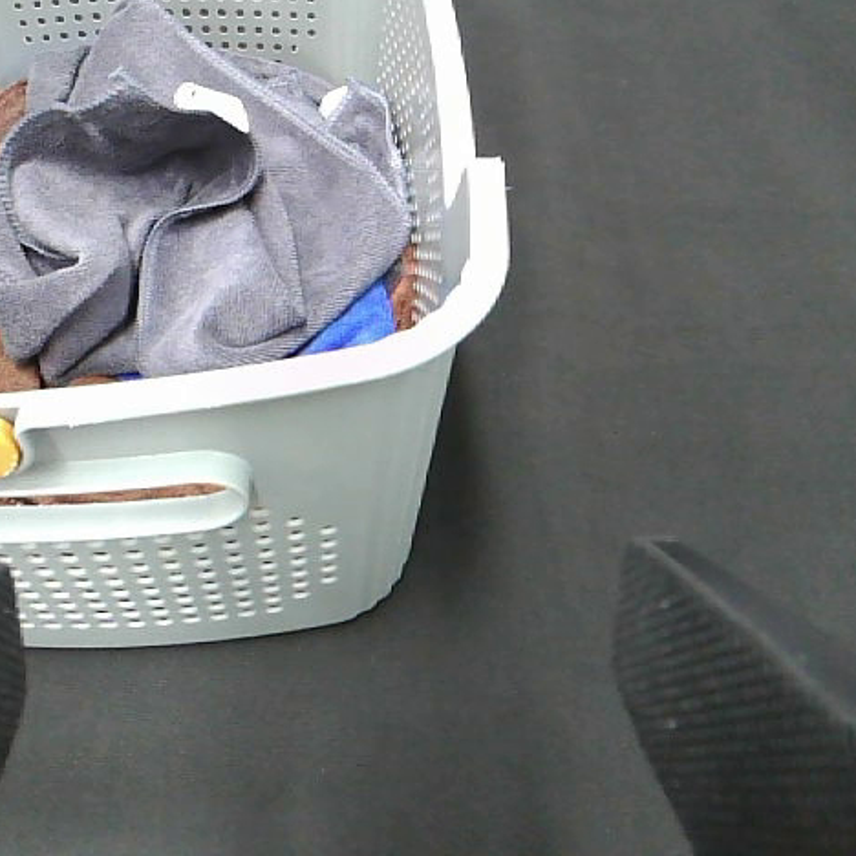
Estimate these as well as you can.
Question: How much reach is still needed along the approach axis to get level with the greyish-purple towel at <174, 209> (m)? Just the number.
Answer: 0.322

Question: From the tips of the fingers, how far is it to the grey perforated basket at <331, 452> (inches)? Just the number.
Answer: 4.8

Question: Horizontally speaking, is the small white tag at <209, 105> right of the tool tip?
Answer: No

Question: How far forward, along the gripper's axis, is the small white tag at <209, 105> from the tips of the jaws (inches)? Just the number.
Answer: 11.3

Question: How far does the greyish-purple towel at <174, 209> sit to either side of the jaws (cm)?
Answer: left by 5.8

